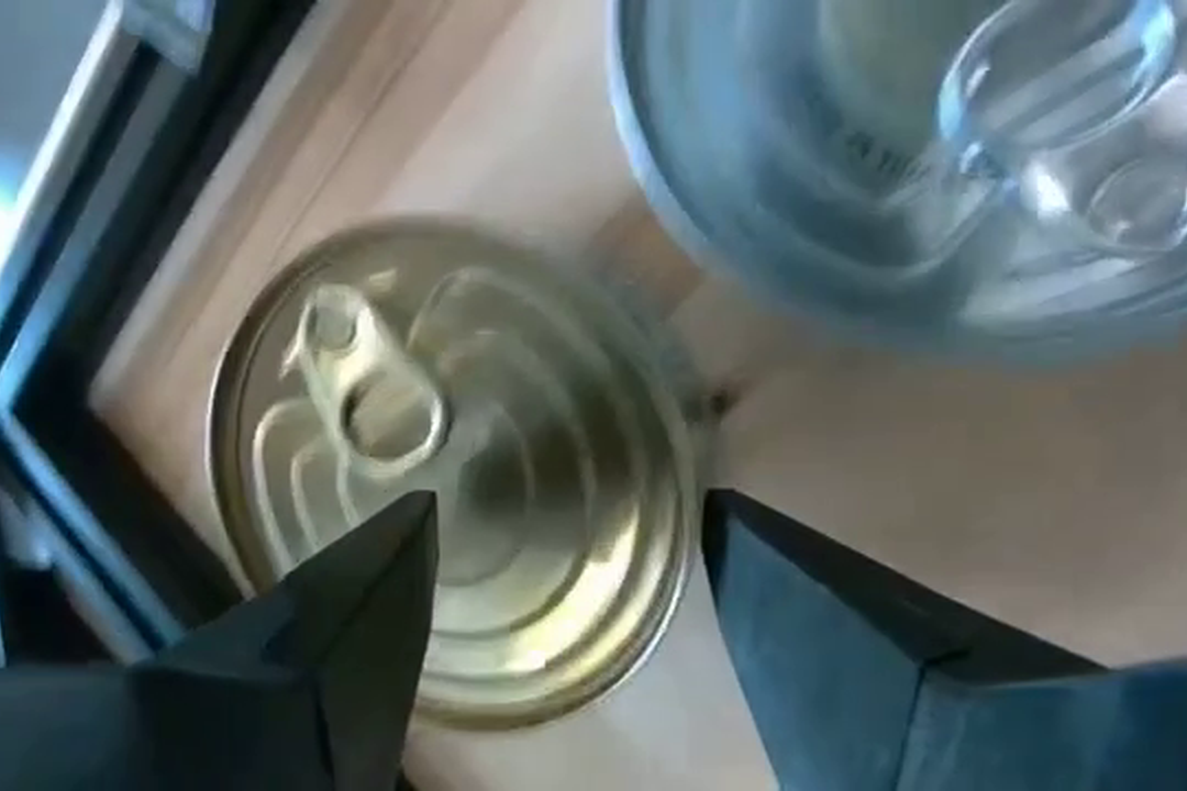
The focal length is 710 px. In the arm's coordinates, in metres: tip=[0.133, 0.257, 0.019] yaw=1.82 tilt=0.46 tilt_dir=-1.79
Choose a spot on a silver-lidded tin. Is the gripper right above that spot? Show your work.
Silver-lidded tin: at (489, 484)
Going straight down, the gripper lands at: (580, 525)
Error right in the picture: about -0.014 m
Error up in the picture: about 0.006 m
Picture right, in the arm's axes = (cos(yaw), sin(yaw)) = (cos(1.82), sin(1.82)) = (-0.247, 0.969)
Picture up, in the arm's axes = (-sin(yaw), cos(yaw)) = (-0.969, -0.247)
Move = error right * picture right + error up * picture up = -0.014 * (-0.247, 0.969) + 0.006 * (-0.969, -0.247) = (-0.002, -0.015) m
Target = tip + move = (0.133, 0.257) + (-0.002, -0.015) = (0.131, 0.242) m
Length of the move = sqrt((-0.002)^2 + (-0.015)^2) = 0.015 m
Lined up (within 0.02 m)? 0.015 < 0.02, so yes
